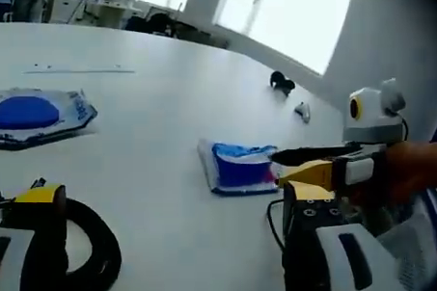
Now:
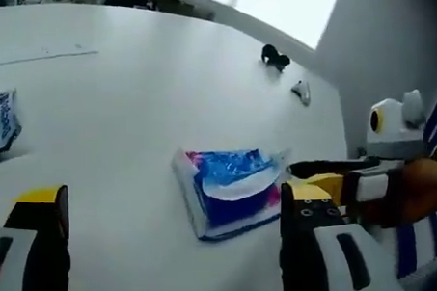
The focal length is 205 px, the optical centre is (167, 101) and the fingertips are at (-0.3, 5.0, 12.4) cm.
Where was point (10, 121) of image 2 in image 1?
[86, 109]
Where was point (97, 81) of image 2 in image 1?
[139, 93]
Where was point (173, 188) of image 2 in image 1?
[196, 162]
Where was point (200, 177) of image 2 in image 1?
[215, 149]
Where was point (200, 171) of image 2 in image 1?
[217, 147]
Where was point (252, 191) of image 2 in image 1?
[252, 161]
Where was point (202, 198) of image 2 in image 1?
[216, 160]
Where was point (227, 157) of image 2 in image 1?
[236, 147]
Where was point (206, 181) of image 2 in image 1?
[220, 151]
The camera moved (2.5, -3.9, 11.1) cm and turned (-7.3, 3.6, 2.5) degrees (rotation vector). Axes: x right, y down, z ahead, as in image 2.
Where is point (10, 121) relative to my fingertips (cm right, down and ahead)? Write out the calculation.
Same point in image 1: (86, 109)
Lens distortion: too large to triangulate
Depth by eye ≈ 16.7 cm
Right of the camera ≈ -16.6 cm
Down from the camera ≈ 2.2 cm
From the fingertips = (right, down, depth) − fingertips = (-16.6, 2.2, 16.7) − (-0.3, 5.0, 12.4) = (-16.3, -2.8, 4.3) cm
If I closed now, would that point be between the fingertips? no
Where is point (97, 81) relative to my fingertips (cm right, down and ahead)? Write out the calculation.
Same point in image 1: (139, 93)
Lens distortion: too large to triangulate
Depth by eye ≈ 32.7 cm
Right of the camera ≈ -11.7 cm
Down from the camera ≈ -3.3 cm
From the fingertips = (right, down, depth) − fingertips = (-11.7, -3.3, 32.7) − (-0.3, 5.0, 12.4) = (-11.4, -8.3, 20.3) cm
If I closed now, would that point be between the fingertips? no
